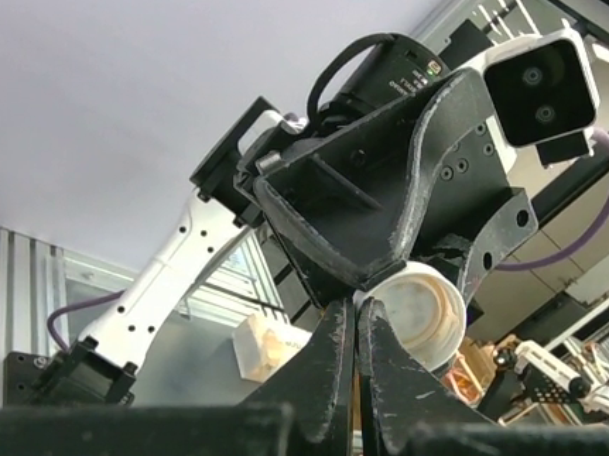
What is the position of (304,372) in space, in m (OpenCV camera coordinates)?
(0.000, 0.024, 0.093)

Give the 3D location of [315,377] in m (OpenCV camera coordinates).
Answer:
(0.002, 0.025, 0.091)

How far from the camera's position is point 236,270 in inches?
46.73

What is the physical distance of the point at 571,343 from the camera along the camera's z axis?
12.097 feet

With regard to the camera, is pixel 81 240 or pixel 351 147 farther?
pixel 81 240

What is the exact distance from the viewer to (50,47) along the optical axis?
0.66 meters

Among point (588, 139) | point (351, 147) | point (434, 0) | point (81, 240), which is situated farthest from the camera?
point (81, 240)

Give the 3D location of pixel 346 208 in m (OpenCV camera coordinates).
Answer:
(0.014, -0.006, 0.174)

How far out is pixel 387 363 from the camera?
0.317 feet

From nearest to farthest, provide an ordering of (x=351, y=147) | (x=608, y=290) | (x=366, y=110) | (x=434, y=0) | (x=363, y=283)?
(x=363, y=283)
(x=351, y=147)
(x=366, y=110)
(x=434, y=0)
(x=608, y=290)

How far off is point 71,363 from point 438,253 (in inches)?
17.65

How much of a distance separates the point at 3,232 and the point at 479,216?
770 millimetres

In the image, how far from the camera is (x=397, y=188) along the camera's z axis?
172mm

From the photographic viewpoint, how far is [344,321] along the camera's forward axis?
0.404ft

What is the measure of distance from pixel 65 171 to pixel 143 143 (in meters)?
0.11

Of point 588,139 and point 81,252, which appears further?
point 81,252

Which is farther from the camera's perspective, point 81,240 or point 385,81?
point 81,240

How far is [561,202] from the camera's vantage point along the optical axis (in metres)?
3.84

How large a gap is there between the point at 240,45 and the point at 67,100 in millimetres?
227

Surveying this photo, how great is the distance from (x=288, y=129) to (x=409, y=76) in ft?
0.29

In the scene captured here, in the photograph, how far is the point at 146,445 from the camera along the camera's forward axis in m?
0.03

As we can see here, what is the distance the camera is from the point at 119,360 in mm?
562
